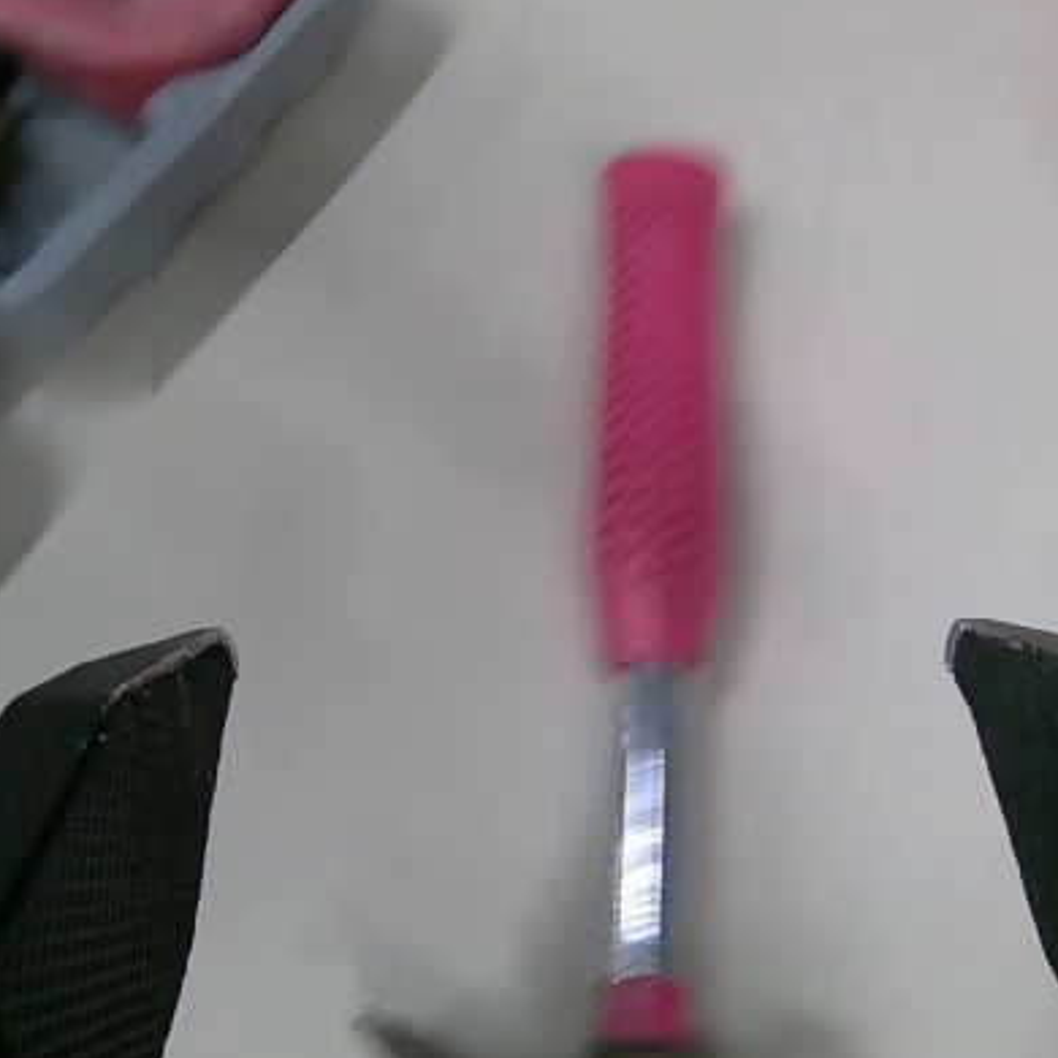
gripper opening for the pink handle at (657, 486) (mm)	19
